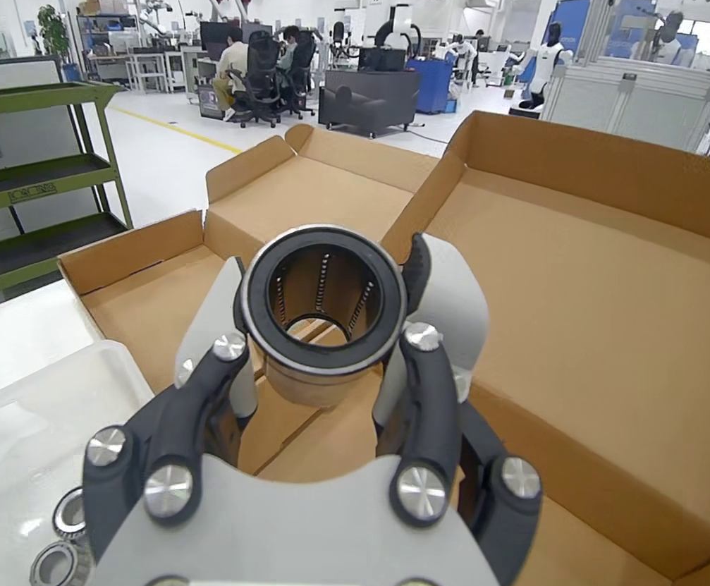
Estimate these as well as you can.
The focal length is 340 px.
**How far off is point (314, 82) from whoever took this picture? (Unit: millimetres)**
3640 mm

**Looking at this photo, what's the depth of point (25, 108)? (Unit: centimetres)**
85.9 cm

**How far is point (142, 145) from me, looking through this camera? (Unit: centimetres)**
253.9 cm

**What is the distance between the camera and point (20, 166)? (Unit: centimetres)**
110.3 cm

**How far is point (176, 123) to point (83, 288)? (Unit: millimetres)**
3522 mm

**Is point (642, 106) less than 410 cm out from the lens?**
yes

